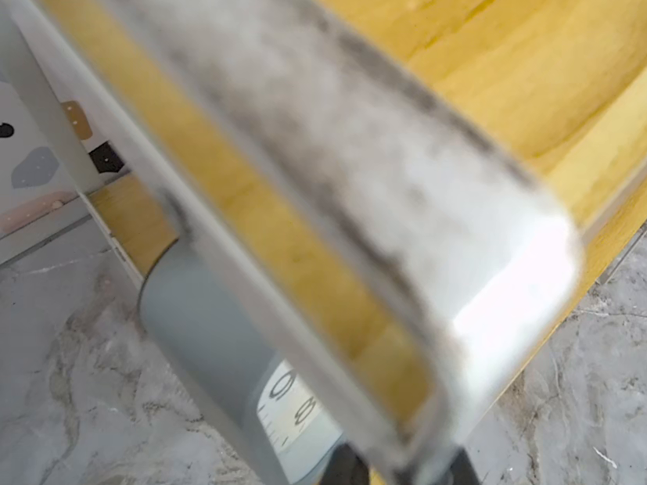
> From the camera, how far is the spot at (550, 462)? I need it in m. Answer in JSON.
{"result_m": 0.355}
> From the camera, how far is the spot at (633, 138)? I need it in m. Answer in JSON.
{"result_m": 0.064}
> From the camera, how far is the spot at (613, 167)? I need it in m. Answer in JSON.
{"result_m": 0.062}
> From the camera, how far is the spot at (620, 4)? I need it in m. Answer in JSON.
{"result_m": 0.077}
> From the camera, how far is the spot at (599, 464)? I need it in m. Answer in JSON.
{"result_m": 0.353}
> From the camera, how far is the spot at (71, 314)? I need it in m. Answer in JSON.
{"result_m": 0.424}
